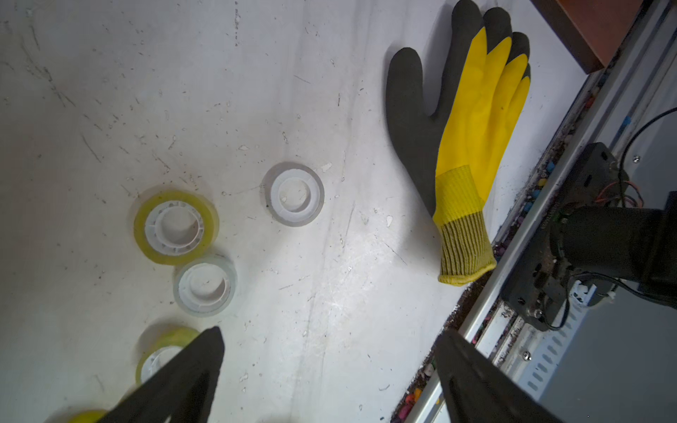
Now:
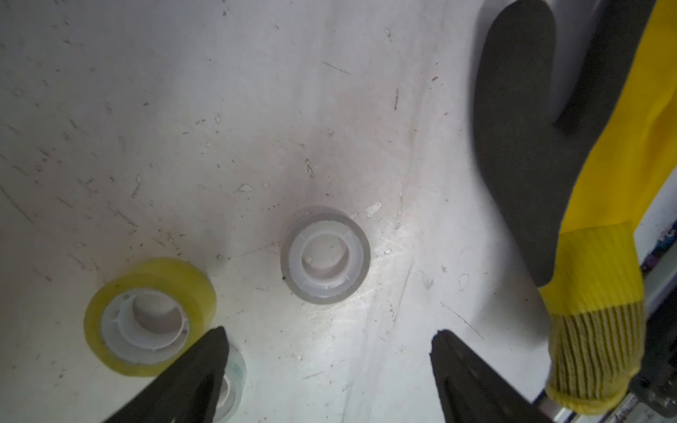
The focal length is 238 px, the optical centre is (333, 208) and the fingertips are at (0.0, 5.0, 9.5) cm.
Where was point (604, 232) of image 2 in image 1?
[455, 172]
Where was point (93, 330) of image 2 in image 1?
[139, 228]
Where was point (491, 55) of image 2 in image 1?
[390, 76]
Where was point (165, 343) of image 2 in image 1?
[184, 245]
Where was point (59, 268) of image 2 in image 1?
[112, 195]
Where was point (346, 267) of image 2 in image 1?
[309, 204]
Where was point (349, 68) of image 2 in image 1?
[310, 80]
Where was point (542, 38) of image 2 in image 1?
[413, 68]
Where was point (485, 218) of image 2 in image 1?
[399, 177]
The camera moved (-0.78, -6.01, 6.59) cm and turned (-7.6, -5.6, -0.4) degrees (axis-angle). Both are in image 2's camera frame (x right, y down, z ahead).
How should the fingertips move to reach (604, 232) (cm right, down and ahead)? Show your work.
Same point in image 1: (455, 172)
Lens distortion: small
Corrected for the turn = (455, 172) rotated by (7.6, 5.6, 0.4) degrees = (491, 137)
Disparity in x = 491 - 604 = -113 px
Pixels from centre = 491 - 333 = 158 px
Depth = (focal length · move right - pixels from centre · move ahead) / disparity = (238 · (-0.78) - 158 · 6.59) / (-113) = (-185.64 - 1041.22) / (-113) = -1226.86 / (-113) = 10.9 cm
Right of the camera = (x - centre x) · depth / focal length = (604 - 333) · 10.9 / 238 = 12.4 cm
Down from the camera = (y - centre y) · depth / focal length = (232 - 208) · 10.9 / 238 = 1.1 cm
From the fingertips = (right, down, depth) - fingertips = (12.4, 1.1, 10.9) - (0.0, 5.0, 9.5) = (12.4, -3.9, 1.4) cm
Is that point where the fingertips would close? no
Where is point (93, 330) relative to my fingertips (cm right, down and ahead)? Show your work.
Same point in image 1: (139, 228)
Lens distortion: small
Corrected for the turn = (139, 228) rotated by (7.6, 5.6, 0.4) degrees = (175, 195)
Disparity in y = 195 - 330 = -135 px
Pixels from centre = 195 - 208 = -13 px
Depth = (focal length · move down - pixels from centre · move ahead) / disparity = (238 · (-6.01) - (-13) · 6.59) / (-135) = (-1430.38 - (-85.67)) / (-135) = -1344.71 / (-135) = 10.0 cm
Right of the camera ≈ -10.1 cm
Down from the camera ≈ 4.8 cm
From the fingertips = (right, down, depth) - fingertips = (-10.1, 4.8, 10.0) - (0.0, 5.0, 9.5) = (-10.1, -0.2, 0.5) cm
Is that point where the fingertips would close? no
